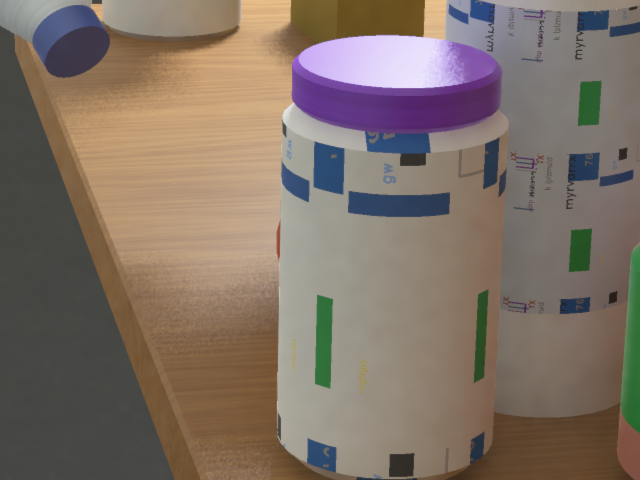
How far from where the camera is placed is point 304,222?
75.9cm

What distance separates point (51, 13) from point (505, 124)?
0.277 metres

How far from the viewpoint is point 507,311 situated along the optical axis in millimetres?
828

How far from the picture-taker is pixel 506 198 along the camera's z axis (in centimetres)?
81.5

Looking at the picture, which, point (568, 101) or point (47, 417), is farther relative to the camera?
point (47, 417)

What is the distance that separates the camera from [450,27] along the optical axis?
820mm

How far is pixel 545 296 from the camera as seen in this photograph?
823 mm

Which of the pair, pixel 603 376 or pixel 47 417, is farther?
pixel 47 417

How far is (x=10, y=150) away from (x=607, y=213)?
295.2 cm

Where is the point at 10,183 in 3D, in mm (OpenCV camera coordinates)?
(-471, -86, 3552)

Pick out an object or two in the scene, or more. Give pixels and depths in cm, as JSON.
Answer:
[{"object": "jar", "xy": [390, 257], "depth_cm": 74.8}]

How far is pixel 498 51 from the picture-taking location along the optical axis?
31.51 inches

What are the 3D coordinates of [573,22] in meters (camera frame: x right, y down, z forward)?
(0.086, -0.074, 0.790)

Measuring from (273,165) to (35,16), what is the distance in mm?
174

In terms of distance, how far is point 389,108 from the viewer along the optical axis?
73.5 centimetres

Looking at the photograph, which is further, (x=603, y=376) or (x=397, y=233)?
(x=603, y=376)

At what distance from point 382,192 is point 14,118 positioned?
3.181m

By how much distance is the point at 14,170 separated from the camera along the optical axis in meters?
3.612
